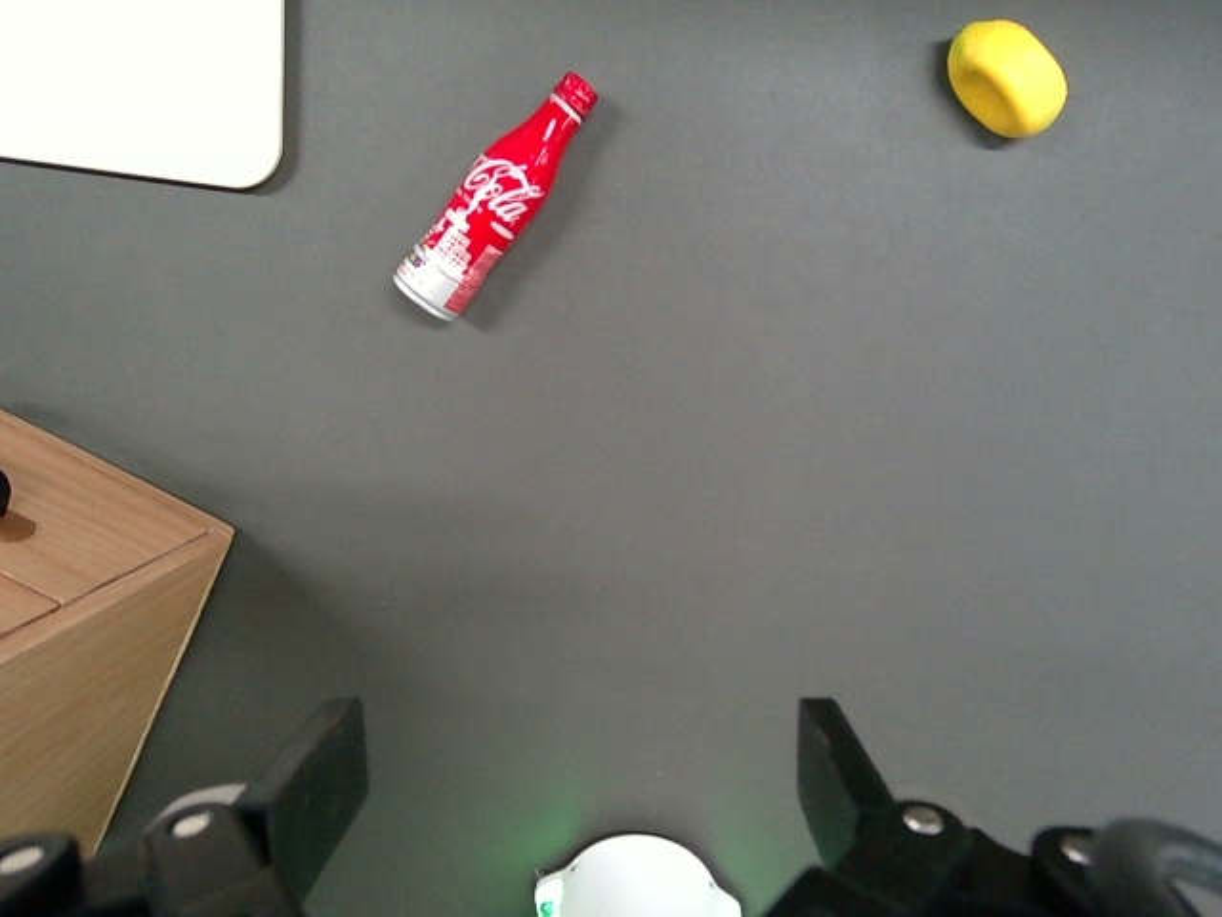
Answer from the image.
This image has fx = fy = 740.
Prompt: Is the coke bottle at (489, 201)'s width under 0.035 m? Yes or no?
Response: no

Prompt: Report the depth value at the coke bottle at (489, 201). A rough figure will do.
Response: about 49 cm

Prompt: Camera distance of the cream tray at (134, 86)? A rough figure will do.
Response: about 52 cm

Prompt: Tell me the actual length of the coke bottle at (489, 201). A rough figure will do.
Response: about 19 cm

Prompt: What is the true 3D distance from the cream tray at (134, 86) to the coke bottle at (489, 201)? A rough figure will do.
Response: about 28 cm

